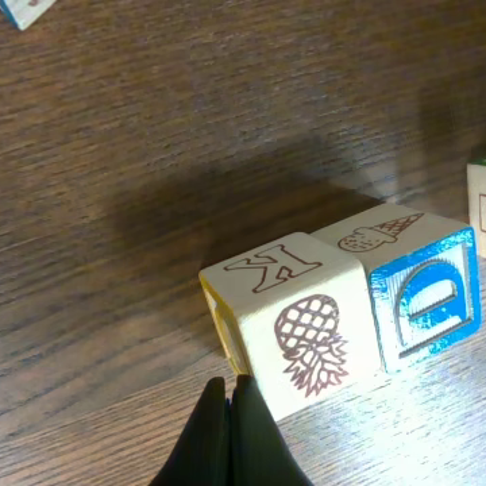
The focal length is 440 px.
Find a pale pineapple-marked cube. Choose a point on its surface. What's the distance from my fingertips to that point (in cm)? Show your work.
Where the fingertips would meet: pixel (230, 399), depth ≈ 9.5 cm
Pale pineapple-marked cube: pixel (285, 292), depth ≈ 9.1 cm
Forward = object depth - fingertip depth = 9.1 - 9.5 = -0.4 cm
Right of the fingertips ≈ 1.2 cm
Down from the fingertips ≈ -2.4 cm
Straight-line distance = √(forward² + right² + down²) = √((-0.4)² + 1.2² + (-2.4)²) = 2.7 cm
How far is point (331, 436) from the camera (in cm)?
14.6
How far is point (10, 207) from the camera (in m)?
0.096
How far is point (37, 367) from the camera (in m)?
0.107
